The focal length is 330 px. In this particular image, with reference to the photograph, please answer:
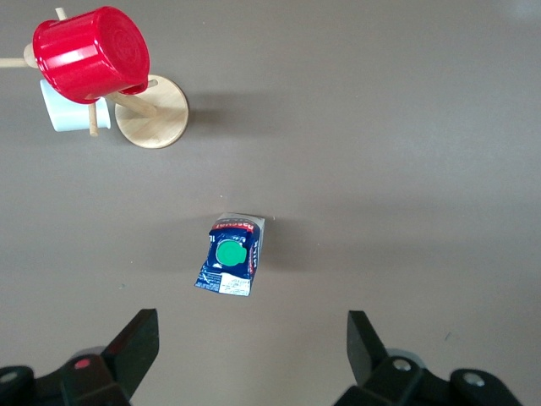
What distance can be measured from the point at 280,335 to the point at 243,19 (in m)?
0.57

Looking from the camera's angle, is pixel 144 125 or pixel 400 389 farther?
pixel 144 125

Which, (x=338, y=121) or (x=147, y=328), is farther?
(x=338, y=121)

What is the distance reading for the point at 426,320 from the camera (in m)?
0.62

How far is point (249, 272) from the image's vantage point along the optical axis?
1.357ft

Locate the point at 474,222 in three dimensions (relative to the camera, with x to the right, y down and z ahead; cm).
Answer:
(37.2, 2.8, 60.0)

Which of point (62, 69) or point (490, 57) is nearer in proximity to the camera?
point (62, 69)

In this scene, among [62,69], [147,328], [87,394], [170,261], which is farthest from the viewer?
[170,261]

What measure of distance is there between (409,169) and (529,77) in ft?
0.86

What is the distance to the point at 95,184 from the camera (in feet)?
1.93

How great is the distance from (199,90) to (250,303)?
39.6 cm

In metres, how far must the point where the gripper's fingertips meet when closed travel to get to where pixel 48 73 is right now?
0.29

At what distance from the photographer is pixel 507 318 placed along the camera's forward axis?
2.039ft

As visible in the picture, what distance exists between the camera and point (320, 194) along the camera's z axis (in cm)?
59.4

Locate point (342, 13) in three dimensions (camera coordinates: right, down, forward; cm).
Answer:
(12.0, -33.1, 55.9)

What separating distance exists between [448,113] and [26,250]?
2.653ft

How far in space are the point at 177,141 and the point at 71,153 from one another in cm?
19.2

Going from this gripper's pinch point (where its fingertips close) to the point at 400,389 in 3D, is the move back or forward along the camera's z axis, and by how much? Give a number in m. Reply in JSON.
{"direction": "back", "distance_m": 0.071}

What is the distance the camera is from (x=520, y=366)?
633 millimetres

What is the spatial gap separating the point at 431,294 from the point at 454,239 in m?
0.11

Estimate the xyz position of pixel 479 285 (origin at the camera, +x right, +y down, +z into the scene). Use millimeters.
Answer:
(390, 149, 614)

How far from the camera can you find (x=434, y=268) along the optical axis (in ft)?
2.00

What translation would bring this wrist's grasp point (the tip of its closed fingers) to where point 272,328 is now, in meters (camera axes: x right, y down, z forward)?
(0.009, 0.170, 0.458)

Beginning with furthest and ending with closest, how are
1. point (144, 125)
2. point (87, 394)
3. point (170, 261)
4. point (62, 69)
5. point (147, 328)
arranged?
point (170, 261) → point (144, 125) → point (62, 69) → point (147, 328) → point (87, 394)

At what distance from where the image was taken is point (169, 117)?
0.57m

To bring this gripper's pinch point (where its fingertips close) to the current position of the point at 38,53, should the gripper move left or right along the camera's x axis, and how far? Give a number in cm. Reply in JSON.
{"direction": "left", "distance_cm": 19.2}

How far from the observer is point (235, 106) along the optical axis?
1.888 feet
